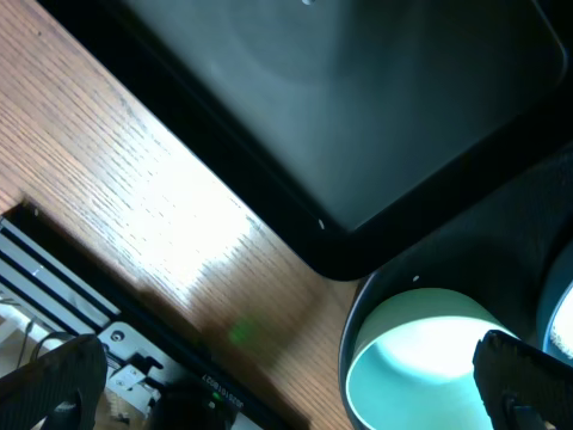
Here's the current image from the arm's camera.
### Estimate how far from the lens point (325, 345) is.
Around 305 millimeters

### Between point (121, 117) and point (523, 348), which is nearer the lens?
Point (523, 348)

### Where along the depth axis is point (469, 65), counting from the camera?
Around 208 millimeters

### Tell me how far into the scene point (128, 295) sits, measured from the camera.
Around 292 millimeters

